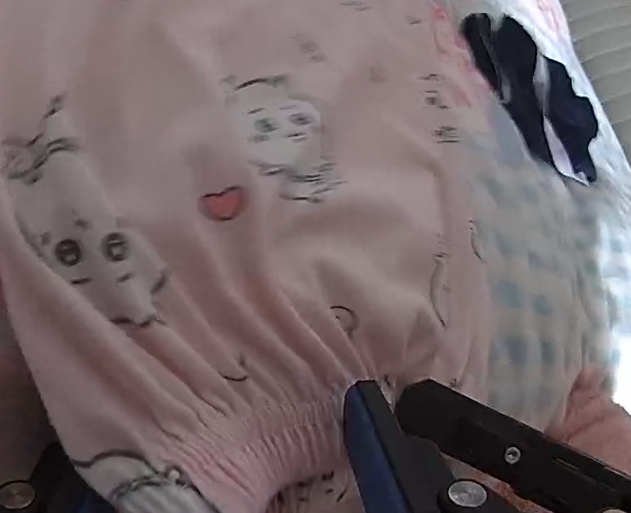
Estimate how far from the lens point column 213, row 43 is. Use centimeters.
Roughly 13.7cm from the viewpoint.

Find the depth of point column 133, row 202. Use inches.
It's 4.0in away.

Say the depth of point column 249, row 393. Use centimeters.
Somewhere near 11.0cm.

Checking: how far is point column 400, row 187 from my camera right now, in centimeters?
The camera is 18.6cm from point column 400, row 187.

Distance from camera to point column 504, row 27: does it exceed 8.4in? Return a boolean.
true

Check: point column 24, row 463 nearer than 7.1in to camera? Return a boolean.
true

